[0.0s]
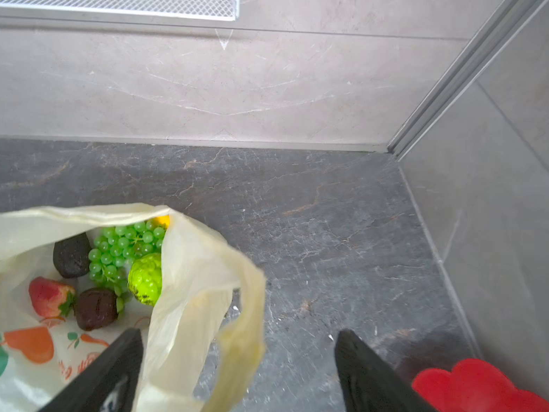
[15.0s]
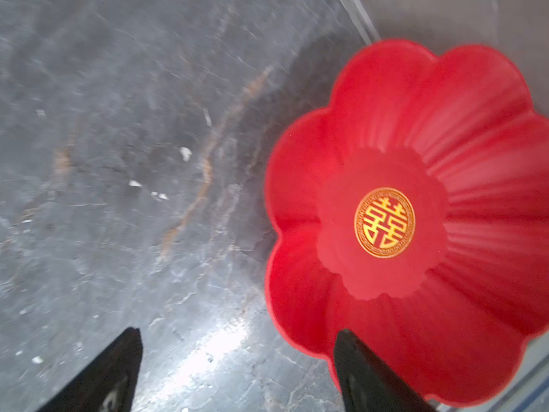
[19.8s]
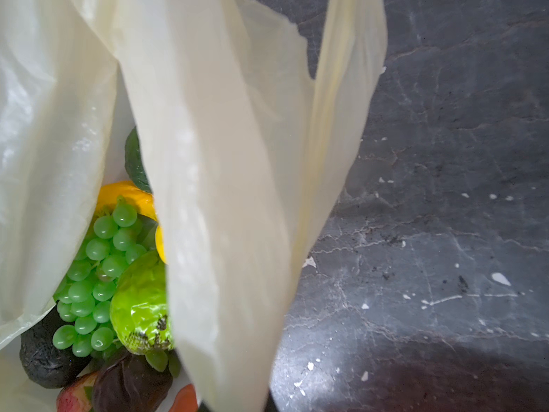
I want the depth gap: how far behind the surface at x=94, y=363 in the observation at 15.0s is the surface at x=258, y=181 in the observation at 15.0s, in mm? 140 millimetres.
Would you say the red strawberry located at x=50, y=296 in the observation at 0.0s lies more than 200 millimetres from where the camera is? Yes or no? Yes
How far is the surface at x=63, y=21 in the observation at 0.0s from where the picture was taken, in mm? The depth is 331 millimetres.
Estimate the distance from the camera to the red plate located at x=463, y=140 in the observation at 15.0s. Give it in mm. Close to 228 millimetres.
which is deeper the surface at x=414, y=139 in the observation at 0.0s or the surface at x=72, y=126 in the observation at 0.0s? The surface at x=414, y=139 in the observation at 0.0s is farther.
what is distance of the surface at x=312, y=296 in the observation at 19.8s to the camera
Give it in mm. Somewhere near 188 millimetres.
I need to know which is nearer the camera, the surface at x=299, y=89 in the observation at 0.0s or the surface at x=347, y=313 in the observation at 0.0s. The surface at x=347, y=313 in the observation at 0.0s.
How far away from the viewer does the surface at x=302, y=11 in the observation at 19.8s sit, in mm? The depth is 197 millimetres.
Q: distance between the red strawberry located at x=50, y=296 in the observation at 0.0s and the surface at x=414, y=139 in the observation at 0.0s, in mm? That's roughly 789 millimetres.
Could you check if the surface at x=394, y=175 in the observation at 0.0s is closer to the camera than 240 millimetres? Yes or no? No
